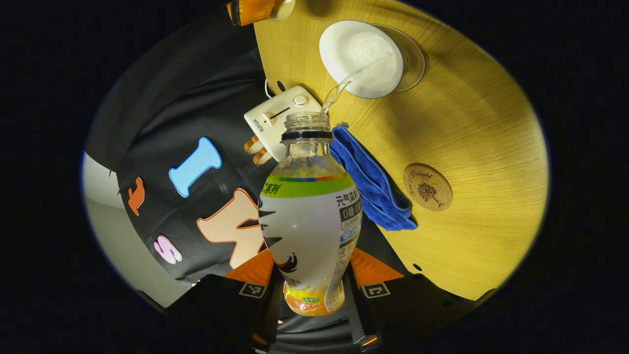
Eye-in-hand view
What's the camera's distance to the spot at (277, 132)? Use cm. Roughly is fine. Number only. 27
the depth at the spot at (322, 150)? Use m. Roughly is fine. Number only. 0.09
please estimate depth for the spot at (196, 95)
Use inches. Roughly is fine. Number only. 23
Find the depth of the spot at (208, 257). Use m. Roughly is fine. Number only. 0.57
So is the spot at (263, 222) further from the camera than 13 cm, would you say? no
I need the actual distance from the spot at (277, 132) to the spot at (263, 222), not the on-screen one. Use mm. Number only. 230
